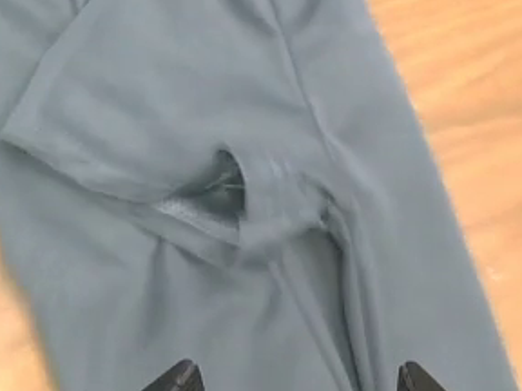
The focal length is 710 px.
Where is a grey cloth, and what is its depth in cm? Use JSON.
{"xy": [165, 93], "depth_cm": 33.0}
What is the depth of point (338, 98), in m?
0.363
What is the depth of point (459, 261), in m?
0.379
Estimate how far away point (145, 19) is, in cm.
33.0
